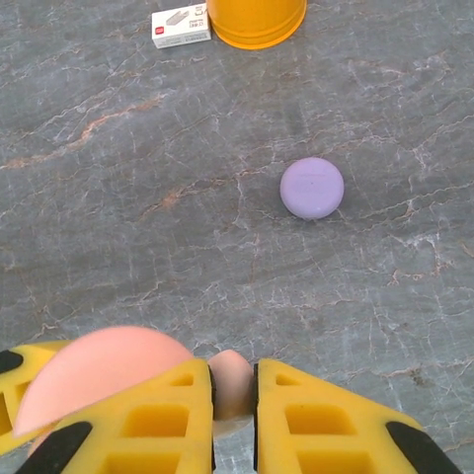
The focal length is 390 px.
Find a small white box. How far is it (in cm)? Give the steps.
Location: (177, 27)
Endpoints: (152, 31), (207, 21)
Span in pixels = sqrt((207 - 152)^2 + (31 - 21)^2) = 56 px
Physical span: about 5.4 cm
Depth = focal length * physical span / span in pixels = 390 * 5.4 / 56 = 37.6 cm
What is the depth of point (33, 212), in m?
0.356
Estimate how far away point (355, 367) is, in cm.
27.9
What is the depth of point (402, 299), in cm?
28.4
